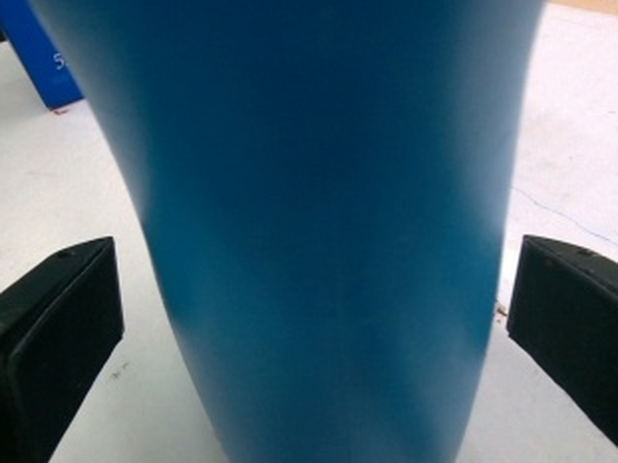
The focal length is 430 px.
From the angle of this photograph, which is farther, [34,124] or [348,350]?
[34,124]

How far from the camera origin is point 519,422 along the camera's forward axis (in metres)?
0.13

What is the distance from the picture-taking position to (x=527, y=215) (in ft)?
0.62

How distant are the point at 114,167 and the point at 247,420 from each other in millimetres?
208

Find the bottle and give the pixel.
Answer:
(330, 241)

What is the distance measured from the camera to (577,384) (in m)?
0.08

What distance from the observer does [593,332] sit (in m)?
0.08

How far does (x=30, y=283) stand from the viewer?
0.226 feet

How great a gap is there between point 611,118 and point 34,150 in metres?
0.33

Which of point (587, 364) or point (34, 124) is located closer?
point (587, 364)

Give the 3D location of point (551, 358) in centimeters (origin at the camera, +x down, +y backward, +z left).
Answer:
(2.5, -8.9, -4.7)

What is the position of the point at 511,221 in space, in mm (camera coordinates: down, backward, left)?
(-4, -186, -83)

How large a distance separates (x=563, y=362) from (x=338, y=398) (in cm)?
4.7

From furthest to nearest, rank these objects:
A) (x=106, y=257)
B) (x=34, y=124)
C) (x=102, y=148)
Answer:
(x=34, y=124) → (x=102, y=148) → (x=106, y=257)

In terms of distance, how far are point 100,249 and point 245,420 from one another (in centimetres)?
4.3

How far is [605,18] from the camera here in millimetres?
316

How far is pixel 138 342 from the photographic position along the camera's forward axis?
6.21 inches

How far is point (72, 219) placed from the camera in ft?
0.69
